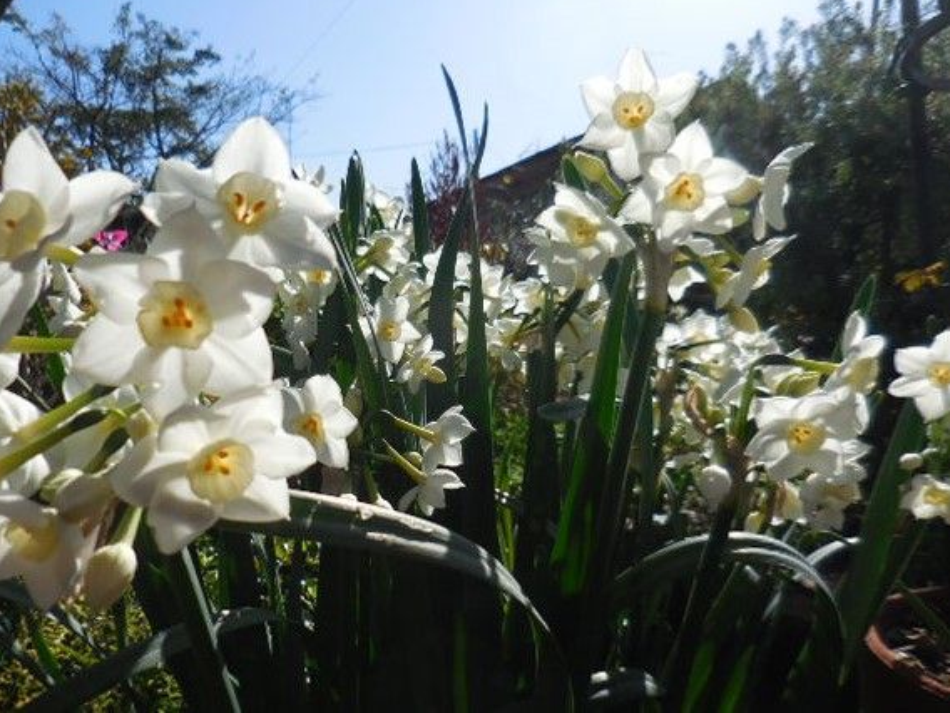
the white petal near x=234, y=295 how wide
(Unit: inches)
0.5

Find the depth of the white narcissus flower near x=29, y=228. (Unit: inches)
10.5

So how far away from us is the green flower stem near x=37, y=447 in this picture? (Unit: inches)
10.9

